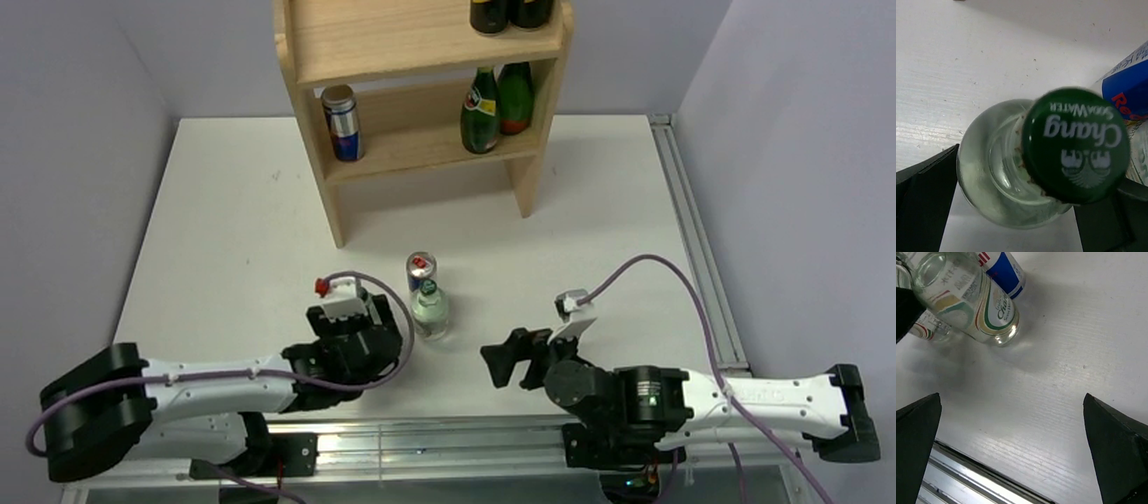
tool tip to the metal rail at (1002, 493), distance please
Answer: 6.4 inches
